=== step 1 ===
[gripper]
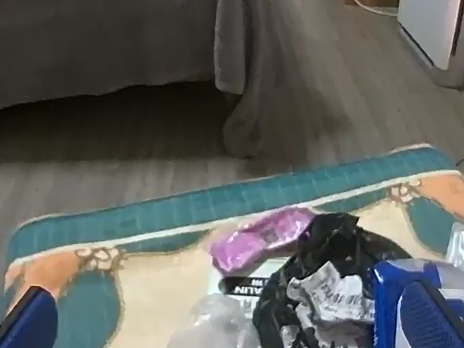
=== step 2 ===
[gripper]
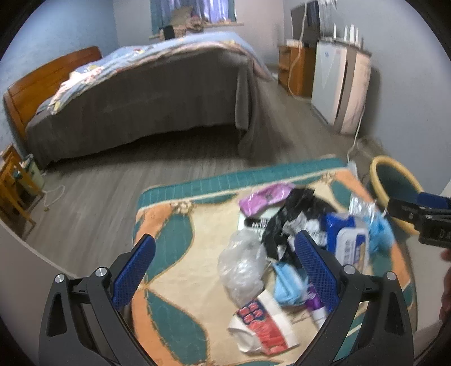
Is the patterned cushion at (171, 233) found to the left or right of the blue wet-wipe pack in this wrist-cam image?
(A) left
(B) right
(A)
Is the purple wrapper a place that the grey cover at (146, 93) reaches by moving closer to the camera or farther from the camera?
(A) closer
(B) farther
(A)
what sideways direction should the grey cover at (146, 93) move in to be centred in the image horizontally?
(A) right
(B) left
(A)
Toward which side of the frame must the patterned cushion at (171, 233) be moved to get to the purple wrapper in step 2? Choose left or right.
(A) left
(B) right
(B)
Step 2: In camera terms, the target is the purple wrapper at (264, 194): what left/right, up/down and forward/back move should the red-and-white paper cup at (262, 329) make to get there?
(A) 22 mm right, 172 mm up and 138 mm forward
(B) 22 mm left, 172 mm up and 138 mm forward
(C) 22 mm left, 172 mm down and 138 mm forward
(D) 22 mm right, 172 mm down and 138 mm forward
(A)
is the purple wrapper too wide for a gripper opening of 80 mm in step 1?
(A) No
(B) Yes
(A)
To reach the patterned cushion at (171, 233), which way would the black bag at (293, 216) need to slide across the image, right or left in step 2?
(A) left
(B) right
(A)
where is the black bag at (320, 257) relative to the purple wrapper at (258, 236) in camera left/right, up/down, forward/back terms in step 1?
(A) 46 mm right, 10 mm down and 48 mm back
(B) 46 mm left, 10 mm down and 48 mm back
(A)
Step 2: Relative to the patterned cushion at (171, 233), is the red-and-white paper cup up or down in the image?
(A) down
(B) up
(A)
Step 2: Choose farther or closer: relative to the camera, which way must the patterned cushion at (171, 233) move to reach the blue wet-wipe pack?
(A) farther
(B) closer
(B)
